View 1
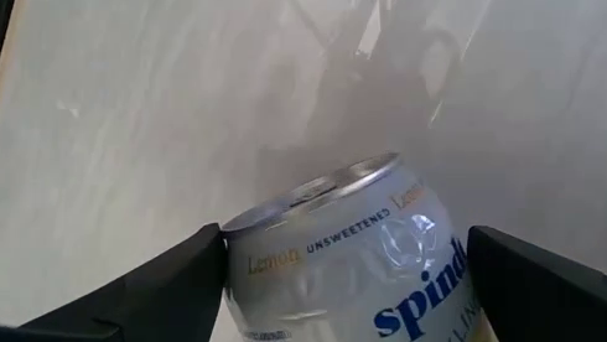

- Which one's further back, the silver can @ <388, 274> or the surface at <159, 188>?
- the surface at <159, 188>
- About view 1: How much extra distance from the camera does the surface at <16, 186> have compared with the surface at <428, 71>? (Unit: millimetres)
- 37 millimeters
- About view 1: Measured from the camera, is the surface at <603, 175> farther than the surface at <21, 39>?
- no
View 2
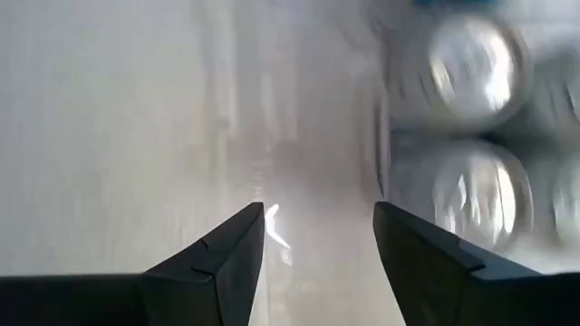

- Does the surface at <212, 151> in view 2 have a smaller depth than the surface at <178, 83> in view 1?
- no
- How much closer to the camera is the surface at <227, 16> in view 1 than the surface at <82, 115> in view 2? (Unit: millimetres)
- 140 millimeters
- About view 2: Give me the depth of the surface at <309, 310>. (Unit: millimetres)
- 289 millimeters
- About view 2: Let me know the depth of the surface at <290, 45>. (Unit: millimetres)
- 276 millimeters
